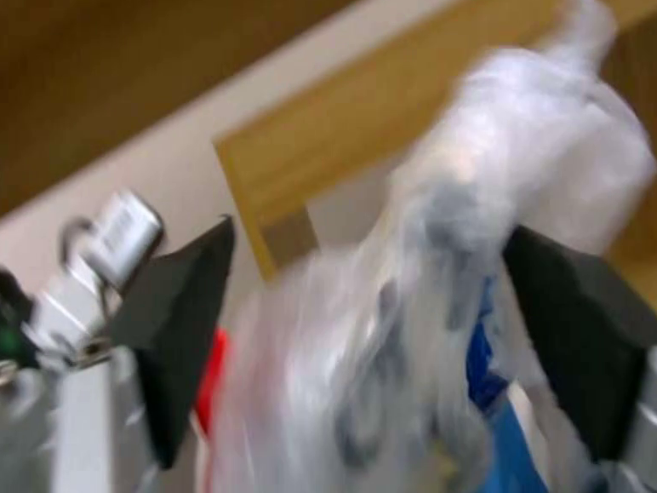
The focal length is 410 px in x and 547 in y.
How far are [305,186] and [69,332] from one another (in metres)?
0.290

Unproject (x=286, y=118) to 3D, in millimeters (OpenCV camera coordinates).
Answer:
(-46, -105, 456)

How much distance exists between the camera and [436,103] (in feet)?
1.459

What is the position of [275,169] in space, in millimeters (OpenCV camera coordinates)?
(-59, -65, 462)

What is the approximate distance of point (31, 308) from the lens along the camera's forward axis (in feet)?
0.688

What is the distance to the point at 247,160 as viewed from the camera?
46.3cm

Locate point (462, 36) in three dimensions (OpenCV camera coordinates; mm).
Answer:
(144, -169, 439)

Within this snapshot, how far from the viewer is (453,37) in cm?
44.0

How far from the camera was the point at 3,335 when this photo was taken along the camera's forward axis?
199 mm

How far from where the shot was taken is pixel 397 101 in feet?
1.488

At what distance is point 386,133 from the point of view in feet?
1.506

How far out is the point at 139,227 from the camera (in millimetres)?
231

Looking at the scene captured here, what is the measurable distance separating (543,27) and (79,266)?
1.496 feet

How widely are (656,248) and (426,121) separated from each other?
0.522 meters

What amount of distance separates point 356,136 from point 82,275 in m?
0.306

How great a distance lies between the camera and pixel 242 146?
460 millimetres

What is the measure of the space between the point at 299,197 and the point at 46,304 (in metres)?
0.287

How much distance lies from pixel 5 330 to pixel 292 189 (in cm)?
29.9
